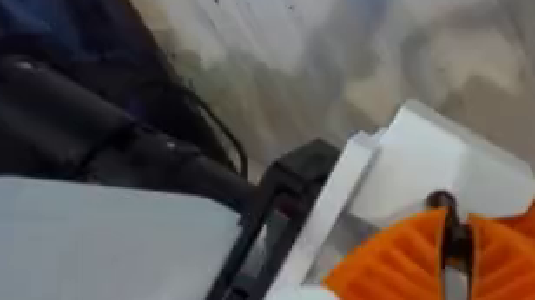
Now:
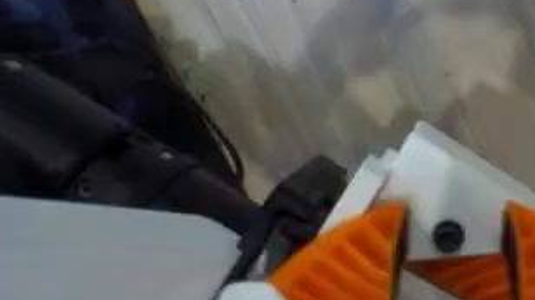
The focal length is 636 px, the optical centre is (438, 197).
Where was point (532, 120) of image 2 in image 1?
[527, 110]
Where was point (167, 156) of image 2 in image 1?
[171, 146]
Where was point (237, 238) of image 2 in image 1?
[237, 216]
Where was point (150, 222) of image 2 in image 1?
[157, 197]
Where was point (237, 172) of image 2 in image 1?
[244, 177]
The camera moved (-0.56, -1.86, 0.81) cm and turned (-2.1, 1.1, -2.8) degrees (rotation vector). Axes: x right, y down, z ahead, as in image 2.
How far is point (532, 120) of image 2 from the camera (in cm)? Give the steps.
Match in image 1: (527, 110)
Lens distortion: small
With the camera's turn undone = (527, 110) rotated by (2.1, -1.1, 2.8) degrees = (520, 91)
Shift in y = 91 - 120 = -29 px
Pixels from centre = 91 - 197 = -106 px
Depth = (focal length * move down - pixels from centre * move ahead) / shift = (636 * (-1.86) - (-106) * 0.81) / (-29) = (-1182.96 - (-85.86)) / (-29) = -1097.1 / (-29) = 37.8 cm
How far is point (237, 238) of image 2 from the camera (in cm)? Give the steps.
Match in image 1: (237, 216)
Lens distortion: small
With the camera's turn undone = (237, 216) rotated by (2.1, -1.1, 2.8) degrees = (223, 183)
Shift in y = 183 - 238 = -55 px
Pixels from centre = 183 - 197 = -14 px
Depth = (focal length * move down - pixels from centre * move ahead) / shift = (636 * (-1.86) - (-14) * 0.81) / (-55) = (-1182.96 - (-11.34)) / (-55) = -1171.62 / (-55) = 21.3 cm
